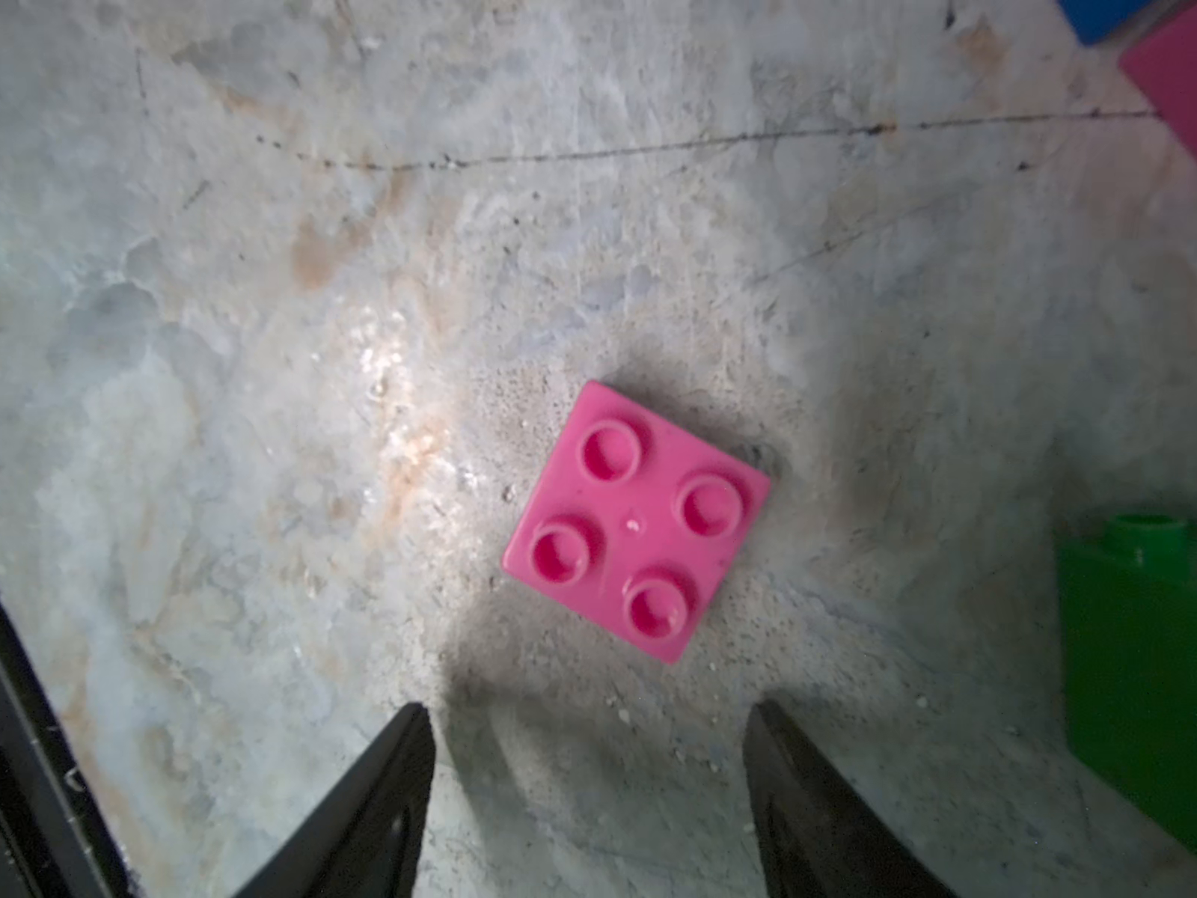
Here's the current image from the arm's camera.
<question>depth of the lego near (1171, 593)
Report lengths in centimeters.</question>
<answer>I'd estimate 7.3 cm.</answer>
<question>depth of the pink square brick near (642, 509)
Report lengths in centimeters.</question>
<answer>I'd estimate 8.3 cm.</answer>
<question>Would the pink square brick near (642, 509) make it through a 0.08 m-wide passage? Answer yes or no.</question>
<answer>Yes</answer>
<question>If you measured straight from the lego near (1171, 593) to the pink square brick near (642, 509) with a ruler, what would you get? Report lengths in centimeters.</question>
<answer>That's roughly 7.7 cm.</answer>
